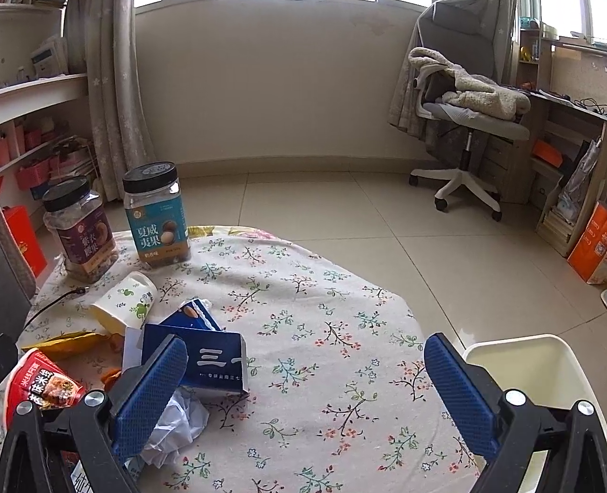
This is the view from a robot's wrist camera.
1. Estimate depth: the cream bin at x=539, y=382. Give it in millimeters.
323
2. Please estimate how far the office chair at x=474, y=117 lies from the blue box at x=212, y=361. Give it in millimeters.
1271
3. How far back from the lens is the blue box at x=212, y=361? Give it in millimeters.
256
4. The office chair at x=474, y=117 vs the spot at x=546, y=320: is the first one nearer the camera? Reply YES or NO.
NO.
5. Is the spot at x=192, y=92 in front of the spot at x=102, y=442, as seen from the camera? Reply YES or NO.
NO.
6. quick q: the spot at x=275, y=225 farther from cam than the spot at x=427, y=395? Reply YES or NO.
YES.
